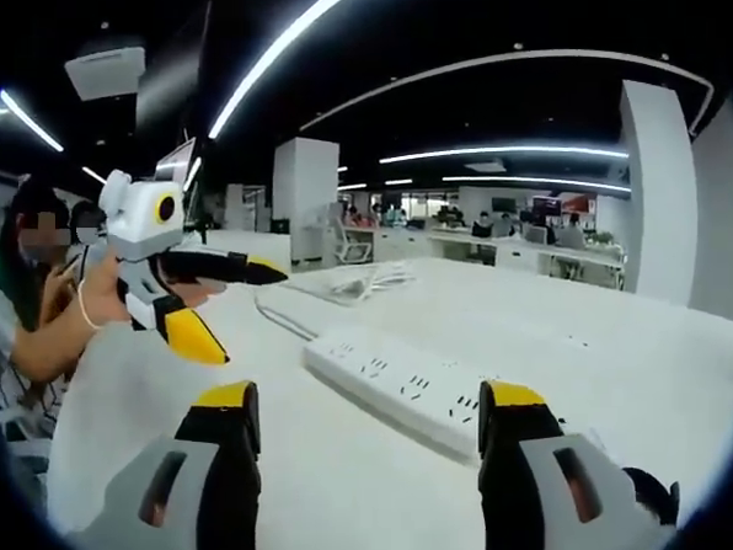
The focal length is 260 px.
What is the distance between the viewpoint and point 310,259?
4413mm

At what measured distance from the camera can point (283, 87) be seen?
9.206 feet

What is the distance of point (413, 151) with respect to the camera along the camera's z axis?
4.707m

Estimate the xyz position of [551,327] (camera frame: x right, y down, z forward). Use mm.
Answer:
(309, 90, 348)

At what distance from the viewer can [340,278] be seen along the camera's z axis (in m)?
0.567

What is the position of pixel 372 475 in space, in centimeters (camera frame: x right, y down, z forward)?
(0.3, 13.4, 13.6)

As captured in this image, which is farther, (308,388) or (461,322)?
(461,322)

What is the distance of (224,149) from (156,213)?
18.843 feet

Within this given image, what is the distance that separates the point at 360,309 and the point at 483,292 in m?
0.307

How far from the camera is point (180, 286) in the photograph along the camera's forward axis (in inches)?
8.78

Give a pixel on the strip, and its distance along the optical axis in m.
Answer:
[402, 379], 0.207 m

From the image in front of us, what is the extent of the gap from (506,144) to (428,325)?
15.313ft

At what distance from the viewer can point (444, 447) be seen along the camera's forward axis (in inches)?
6.17

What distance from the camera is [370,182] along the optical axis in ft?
17.773

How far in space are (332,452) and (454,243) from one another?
9.447ft

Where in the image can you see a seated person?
(33, 287)

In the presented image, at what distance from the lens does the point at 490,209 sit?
15.240 feet

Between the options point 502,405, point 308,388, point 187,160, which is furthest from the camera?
point 187,160

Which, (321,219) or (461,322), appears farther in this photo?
(321,219)
